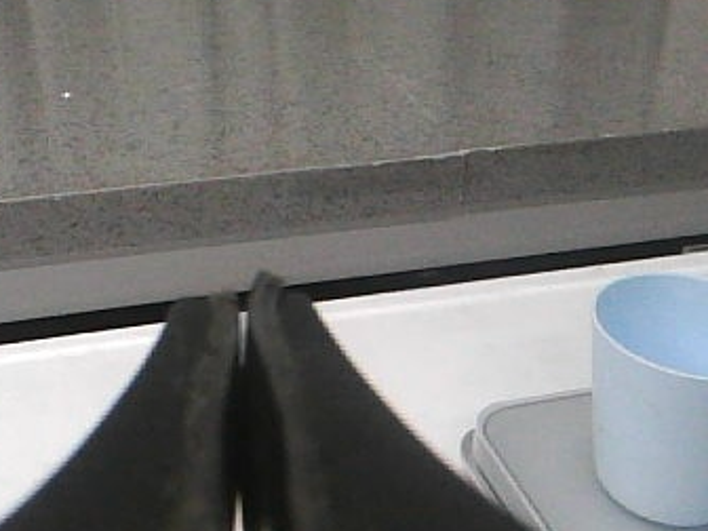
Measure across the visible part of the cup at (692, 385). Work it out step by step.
Physical size ≈ 10.1 cm
Edges: (692, 277), (692, 525)
Size in pixels = 525 - 277 = 248 px
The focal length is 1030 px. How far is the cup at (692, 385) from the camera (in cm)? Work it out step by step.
Depth = focal length × physical size / size in pixels = 1030 × 10.1 / 248 = 41.9 cm
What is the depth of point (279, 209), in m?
0.621
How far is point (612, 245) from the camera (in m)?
0.701
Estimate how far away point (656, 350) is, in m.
0.452
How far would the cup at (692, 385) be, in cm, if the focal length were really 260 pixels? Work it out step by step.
Depth = focal length × physical size / size in pixels = 260 × 10.1 / 248 = 10.6 cm
